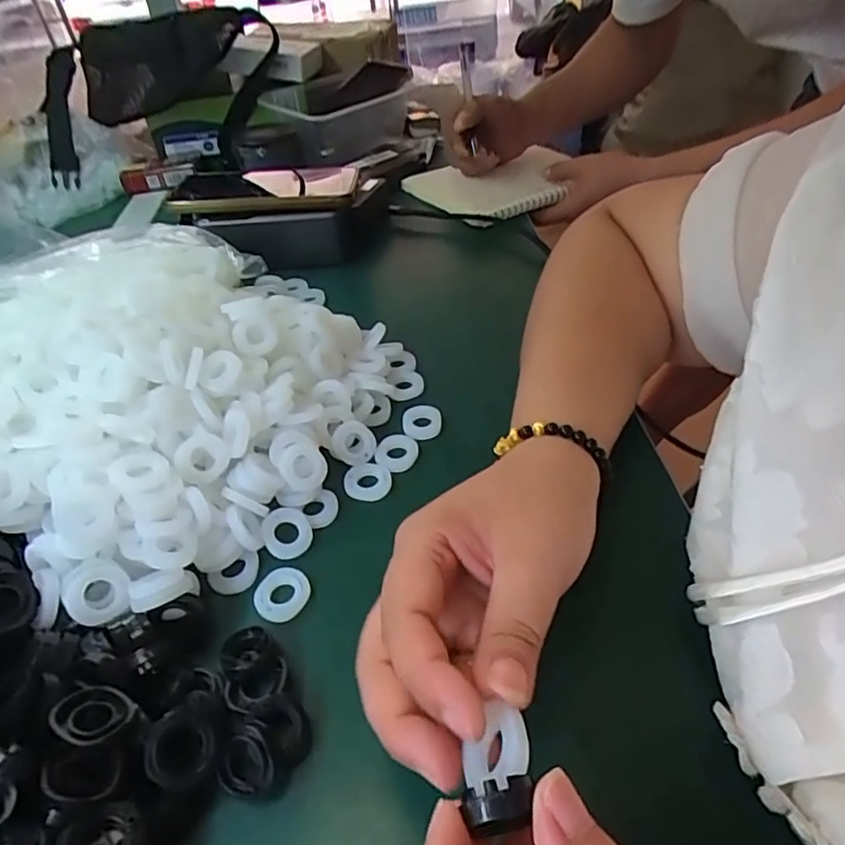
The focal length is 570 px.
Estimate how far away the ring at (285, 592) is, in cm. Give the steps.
Edges: (253, 594), (310, 594)
Actual size ≈ 2.9 cm
Apparent size = 310 - 253 = 57 px
Depth = focal length · actual size / apparent size = 570 · 2.9 / 57 = 29.0 cm
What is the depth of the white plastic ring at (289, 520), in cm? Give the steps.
Edges: (287, 507), (287, 560)
Actual size ≈ 2.8 cm
Apparent size = 560 - 507 = 53 px
Depth = focal length · actual size / apparent size = 570 · 2.8 / 53 = 30.1 cm
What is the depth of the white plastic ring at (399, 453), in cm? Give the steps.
Edges: (375, 453), (419, 453)
Actual size ≈ 2.7 cm
Apparent size = 419 - 375 = 44 px
Depth = focal length · actual size / apparent size = 570 · 2.7 / 44 = 35.0 cm
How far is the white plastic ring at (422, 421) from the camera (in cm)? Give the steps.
Edges: (401, 423), (442, 423)
Actual size ≈ 2.6 cm
Apparent size = 442 - 401 = 41 px
Depth = focal length · actual size / apparent size = 570 · 2.6 / 41 = 36.1 cm
